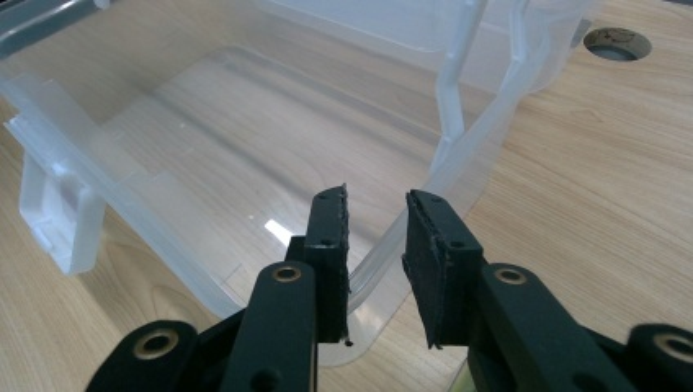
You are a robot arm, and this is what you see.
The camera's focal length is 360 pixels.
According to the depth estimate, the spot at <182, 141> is 295mm from the camera.
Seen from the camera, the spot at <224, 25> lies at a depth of 401mm.
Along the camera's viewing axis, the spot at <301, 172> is 260mm out.
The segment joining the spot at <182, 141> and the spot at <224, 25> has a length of 182mm.
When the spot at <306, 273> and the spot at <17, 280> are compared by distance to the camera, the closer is the spot at <306, 273>.
